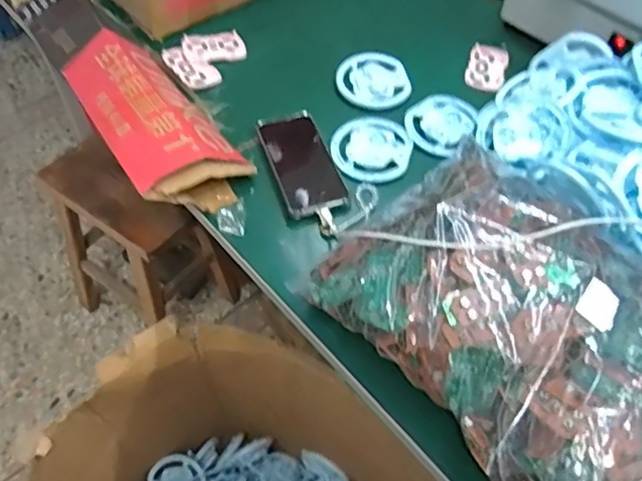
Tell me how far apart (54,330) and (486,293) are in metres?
1.190

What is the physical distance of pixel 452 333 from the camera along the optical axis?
50.1 cm

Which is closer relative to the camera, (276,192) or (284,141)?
(276,192)

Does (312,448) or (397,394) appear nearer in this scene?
(397,394)

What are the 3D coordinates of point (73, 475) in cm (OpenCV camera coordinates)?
(-33.4, 31.7, 77.6)

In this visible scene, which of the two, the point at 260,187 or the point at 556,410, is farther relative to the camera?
the point at 260,187

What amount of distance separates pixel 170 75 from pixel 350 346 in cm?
47.0

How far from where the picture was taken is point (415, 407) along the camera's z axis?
570 mm

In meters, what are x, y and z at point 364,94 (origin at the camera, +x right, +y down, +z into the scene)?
(0.061, -0.204, 0.803)

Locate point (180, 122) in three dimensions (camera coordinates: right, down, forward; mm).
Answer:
(-166, -139, 681)

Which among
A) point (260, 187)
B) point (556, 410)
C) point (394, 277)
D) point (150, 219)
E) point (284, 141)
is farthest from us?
point (284, 141)

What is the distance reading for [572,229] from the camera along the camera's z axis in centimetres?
55.1

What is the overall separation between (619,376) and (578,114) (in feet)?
1.142

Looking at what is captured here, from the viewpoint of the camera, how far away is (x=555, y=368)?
1.624 feet

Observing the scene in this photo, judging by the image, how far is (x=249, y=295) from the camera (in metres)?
1.476

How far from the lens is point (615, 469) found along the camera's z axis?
46.4 centimetres

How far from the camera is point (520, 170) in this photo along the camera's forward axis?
66.4 cm

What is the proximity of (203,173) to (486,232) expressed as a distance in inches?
12.48

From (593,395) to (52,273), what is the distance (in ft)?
4.480

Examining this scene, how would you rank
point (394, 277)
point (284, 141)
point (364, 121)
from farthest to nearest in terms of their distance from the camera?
point (284, 141) → point (364, 121) → point (394, 277)

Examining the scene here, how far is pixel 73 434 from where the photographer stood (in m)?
0.747

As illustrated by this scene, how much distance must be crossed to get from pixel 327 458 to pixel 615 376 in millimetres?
685

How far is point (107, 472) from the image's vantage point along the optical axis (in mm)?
878
